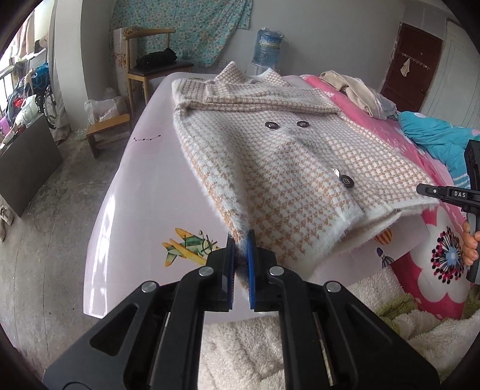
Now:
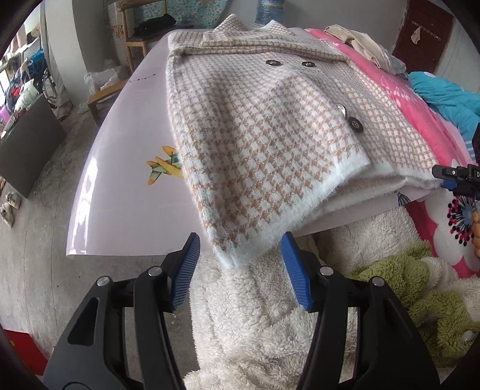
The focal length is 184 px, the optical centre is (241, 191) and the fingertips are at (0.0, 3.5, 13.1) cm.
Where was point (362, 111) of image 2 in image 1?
[353, 164]
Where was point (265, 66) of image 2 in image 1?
[264, 129]
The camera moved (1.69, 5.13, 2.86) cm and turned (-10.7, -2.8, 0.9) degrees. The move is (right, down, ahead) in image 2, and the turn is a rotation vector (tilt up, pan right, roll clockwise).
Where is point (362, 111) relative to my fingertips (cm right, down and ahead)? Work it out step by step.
Same point in image 1: (353, 164)
Lens distortion: too large to triangulate
Depth by eye ≈ 21.9 cm
Right of the camera ≈ 18.8 cm
Down from the camera ≈ -12.4 cm
From the fingertips = (right, down, depth) - fingertips = (18.8, -12.4, 21.9) - (0.0, 3.5, 13.1) = (18.8, -15.9, 8.8) cm
Would the fingertips close on that exact spot? no
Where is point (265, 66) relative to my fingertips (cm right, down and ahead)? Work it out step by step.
Same point in image 1: (264, 129)
Lens distortion: too large to triangulate
Depth by eye ≈ 23.8 cm
Right of the camera ≈ 3.8 cm
Down from the camera ≈ -19.5 cm
From the fingertips = (right, down, depth) - fingertips = (3.8, -19.5, 23.8) - (0.0, 3.5, 13.1) = (3.8, -23.0, 10.7) cm
Would the fingertips close on that exact spot? no
